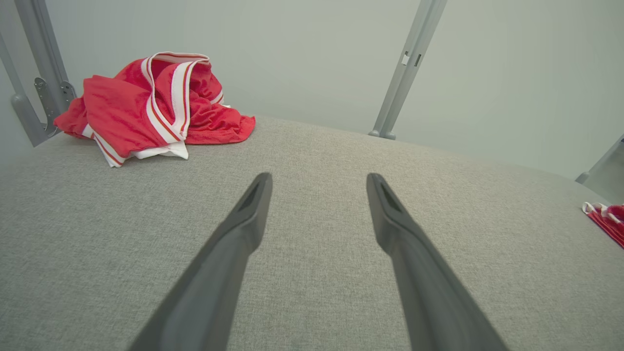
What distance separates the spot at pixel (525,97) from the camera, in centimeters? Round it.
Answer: 74
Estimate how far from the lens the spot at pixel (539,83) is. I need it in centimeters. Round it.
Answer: 72
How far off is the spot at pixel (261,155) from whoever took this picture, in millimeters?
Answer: 319
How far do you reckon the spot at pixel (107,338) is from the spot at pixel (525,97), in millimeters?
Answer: 1071
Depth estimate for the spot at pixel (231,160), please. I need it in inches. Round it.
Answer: 12
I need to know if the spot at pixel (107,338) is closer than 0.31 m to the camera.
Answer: Yep.
